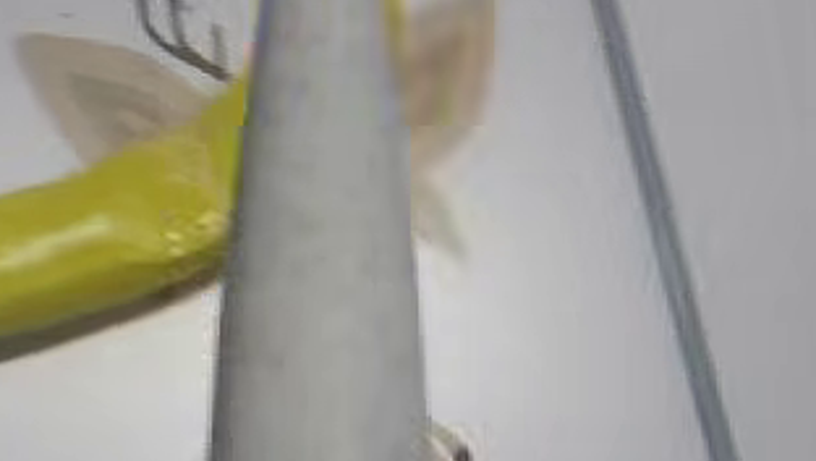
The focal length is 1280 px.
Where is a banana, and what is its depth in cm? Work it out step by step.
Location: (32, 260)
Edge pixels: (29, 188), (85, 315)
Apparent size = √((85 − 29)² + (315 − 188)²) = 139 px
True size ≈ 3.4 cm
Depth = focal length × true size ÷ apparent size = 1280 × 3.4 ÷ 139 = 31.3 cm
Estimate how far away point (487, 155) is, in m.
0.36
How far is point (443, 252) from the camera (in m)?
0.35
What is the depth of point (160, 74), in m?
0.35
